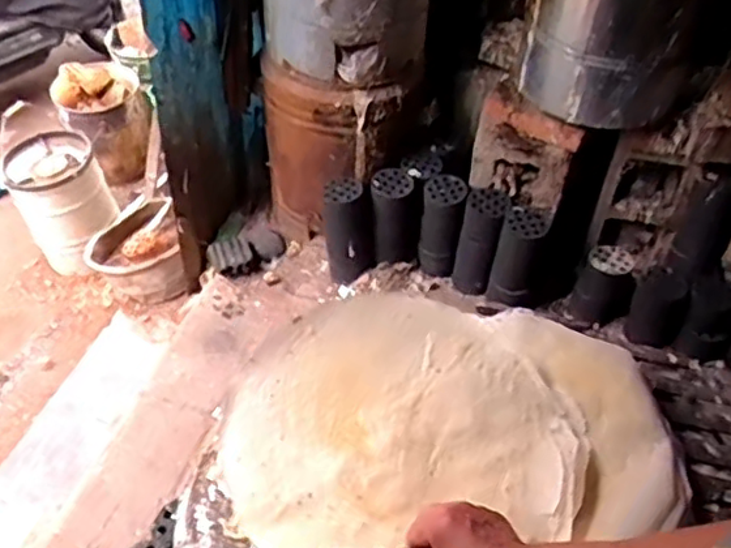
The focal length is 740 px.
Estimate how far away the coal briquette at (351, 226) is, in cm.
179.4
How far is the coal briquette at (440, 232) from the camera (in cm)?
179.6
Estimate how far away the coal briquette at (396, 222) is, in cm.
179.2
